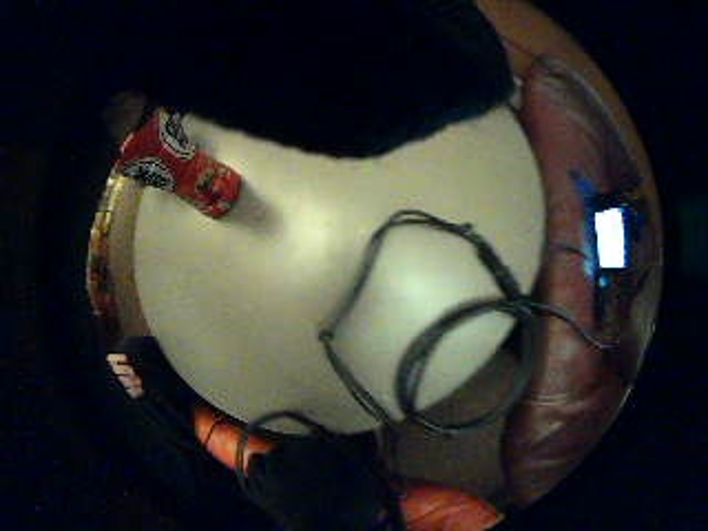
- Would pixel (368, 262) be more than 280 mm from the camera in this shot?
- nope
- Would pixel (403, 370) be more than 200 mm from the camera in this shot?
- nope
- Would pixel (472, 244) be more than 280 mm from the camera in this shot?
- nope
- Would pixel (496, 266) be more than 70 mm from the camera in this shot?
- yep
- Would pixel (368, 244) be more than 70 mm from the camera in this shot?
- yep
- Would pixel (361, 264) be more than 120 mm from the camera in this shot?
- yep
